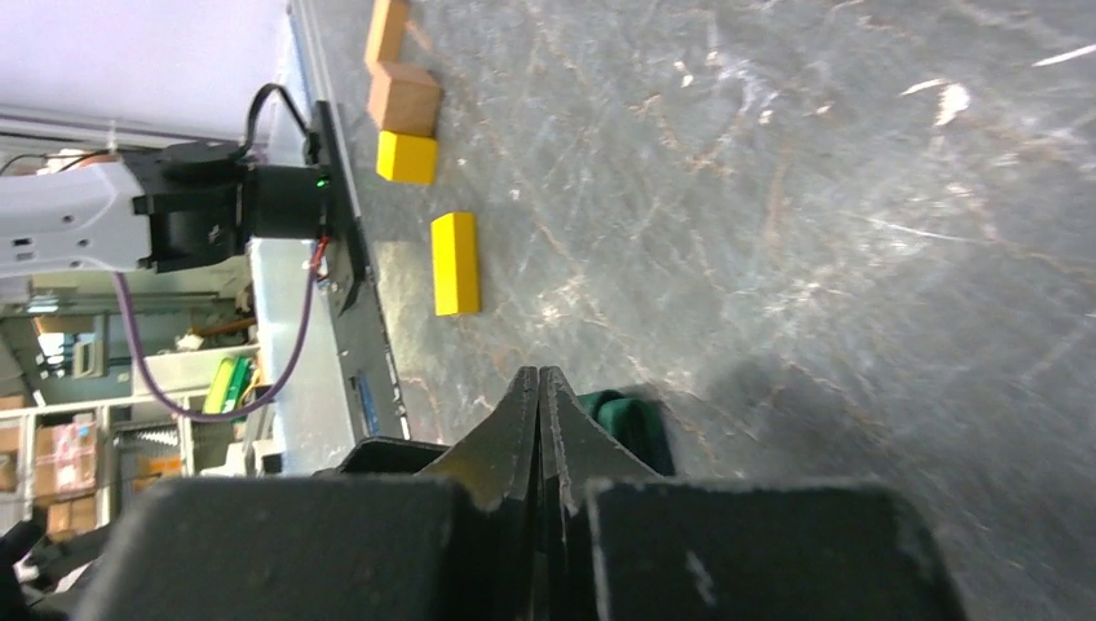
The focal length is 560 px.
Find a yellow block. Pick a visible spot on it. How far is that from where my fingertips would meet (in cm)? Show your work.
Where the fingertips would meet: at (539, 375), depth: about 15.0 cm
Yellow block: at (454, 227), depth: about 27.6 cm
Forward = object depth - fingertip depth = 27.6 - 15.0 = 12.6 cm
Right of the fingertips: about -4.3 cm
Down from the fingertips: about -5.9 cm
Distance = sqrt(forward^2 + right^2 + down^2) = sqrt(12.6^2 + (-4.3)^2 + (-5.9)^2) = 14.6 cm
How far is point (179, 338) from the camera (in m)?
4.74
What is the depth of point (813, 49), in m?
0.13
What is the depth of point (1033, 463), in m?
0.10
